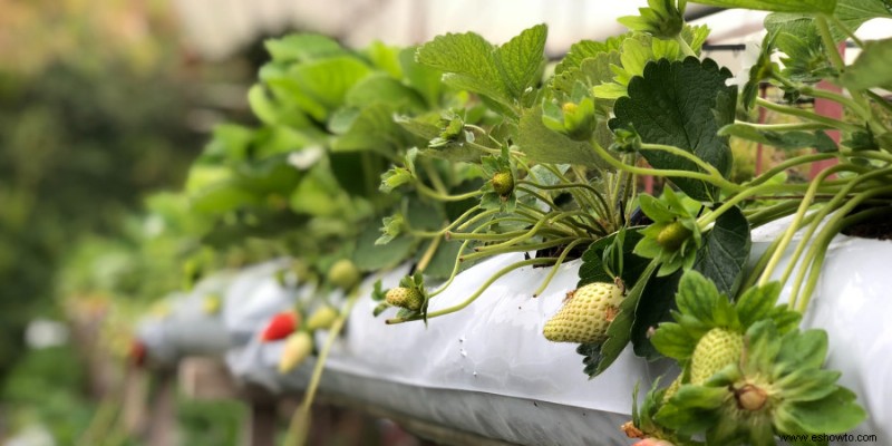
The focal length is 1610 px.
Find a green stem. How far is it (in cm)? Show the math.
Position in the image: (480, 289)
Edges: (386, 322), (553, 258)
Span in the image = √((553 − 386)² + (322 − 258)²) = 179 px
True span ≈ 8.0 cm
Distance from the camera = focal length × true span ÷ span in the image = 1610 × 8.0 ÷ 179 = 72.0 cm
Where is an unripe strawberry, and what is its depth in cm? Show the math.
Position in the image: (585, 314)
Edges: (550, 340), (621, 288)
Span in the image = √((621 − 550)² + (340 − 288)²) = 88 px
True span ≈ 3.3 cm
Distance from the camera = focal length × true span ÷ span in the image = 1610 × 3.3 ÷ 88 = 60.4 cm
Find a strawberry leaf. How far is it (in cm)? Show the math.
Position in the image: (681, 117)
Edges: (657, 61), (717, 199)
Span in the image = √((717 − 657)² + (199 − 61)²) = 150 px
True span ≈ 5.6 cm
Distance from the camera = focal length × true span ÷ span in the image = 1610 × 5.6 ÷ 150 = 60.1 cm
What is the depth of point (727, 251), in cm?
58.6
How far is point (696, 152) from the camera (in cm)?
60.7
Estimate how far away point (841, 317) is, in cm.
55.6
